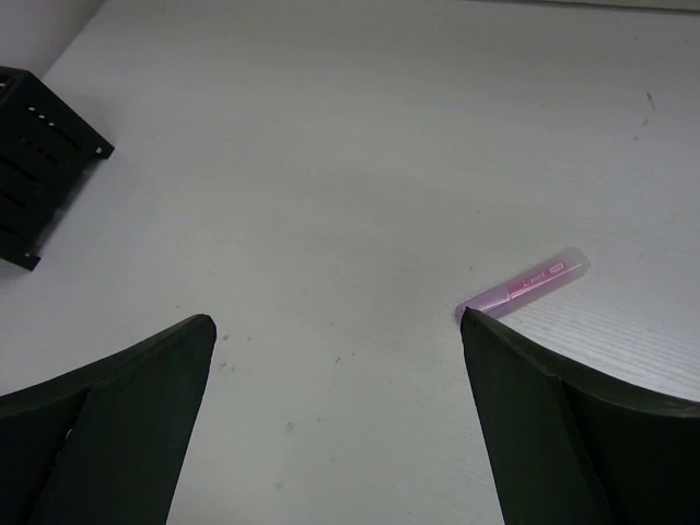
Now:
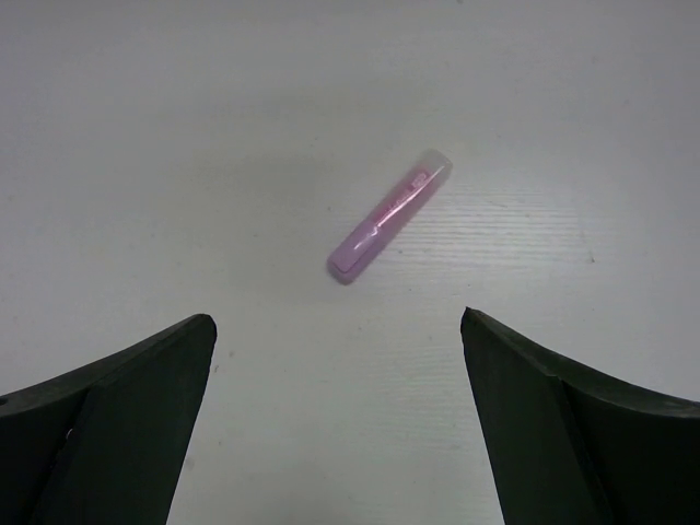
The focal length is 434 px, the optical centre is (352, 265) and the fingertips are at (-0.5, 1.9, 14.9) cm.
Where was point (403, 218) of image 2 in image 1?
[533, 295]
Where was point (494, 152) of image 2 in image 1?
[634, 268]
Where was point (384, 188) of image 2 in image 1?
[524, 267]
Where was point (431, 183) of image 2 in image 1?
[567, 274]
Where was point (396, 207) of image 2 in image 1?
[530, 285]
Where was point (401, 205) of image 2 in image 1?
[536, 284]
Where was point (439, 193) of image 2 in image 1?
[571, 284]
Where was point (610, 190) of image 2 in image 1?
out of view
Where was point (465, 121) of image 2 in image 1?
[613, 235]
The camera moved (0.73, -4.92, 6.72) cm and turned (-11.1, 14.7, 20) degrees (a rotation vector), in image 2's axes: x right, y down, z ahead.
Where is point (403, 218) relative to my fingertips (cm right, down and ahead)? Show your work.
In image 1: (533, 295)
Lens distortion: small
With the camera's turn undone = (533, 295) rotated by (11.1, -14.7, -20) degrees = (401, 171)
Shift in y = 171 - 218 = -47 px
Pixels from centre = 171 - 265 = -94 px
Depth = (focal length · move down - pixels from centre · move ahead) / shift = (434 · (-4.92) - (-94) · 6.72) / (-47) = (-2135.28 - (-631.68)) / (-47) = -1503.6 / (-47) = 32.0 cm
Right of the camera = (x - centre x) · depth / focal length = (403 - 352) · 32.0 / 434 = 3.8 cm
Down from the camera = (y - centre y) · depth / focal length = (218 - 265) · 32.0 / 434 = -3.5 cm
From the fingertips = (right, down, depth) - fingertips = (3.8, -3.5, 32.0) - (-0.5, 1.9, 14.9) = (4.3, -5.4, 17.1) cm
Between the fingers? no
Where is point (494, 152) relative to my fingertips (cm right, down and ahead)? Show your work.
In image 1: (634, 268)
Lens distortion: small
With the camera's turn undone = (634, 268) rotated by (11.1, -14.7, -20) degrees = (476, 117)
Shift in y = 117 - 152 = -35 px
Pixels from centre = 117 - 265 = -148 px
Depth = (focal length · move down - pixels from centre · move ahead) / shift = (434 · (-4.92) - (-148) · 6.72) / (-35) = (-2135.28 - (-994.56)) / (-35) = -1140.72 / (-35) = 32.6 cm
Right of the camera ≈ 10.8 cm
Down from the camera ≈ -8.6 cm
From the fingertips = (right, down, depth) - fingertips = (10.8, -8.6, 32.6) - (-0.5, 1.9, 14.9) = (11.3, -10.5, 17.7) cm
Between the fingers? no
